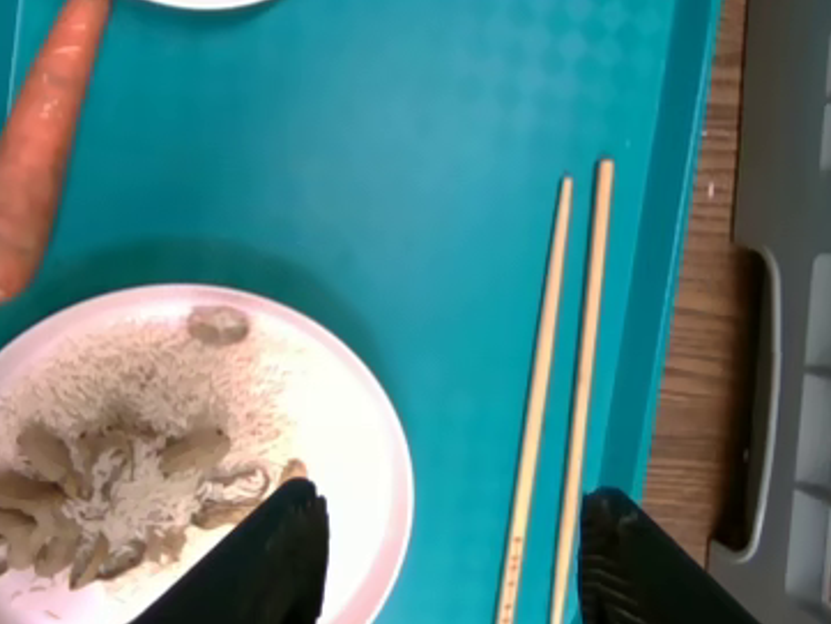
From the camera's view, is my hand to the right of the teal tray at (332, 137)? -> yes
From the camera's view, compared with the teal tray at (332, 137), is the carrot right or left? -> left
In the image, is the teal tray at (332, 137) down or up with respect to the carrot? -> up
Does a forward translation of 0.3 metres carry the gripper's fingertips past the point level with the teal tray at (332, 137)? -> yes
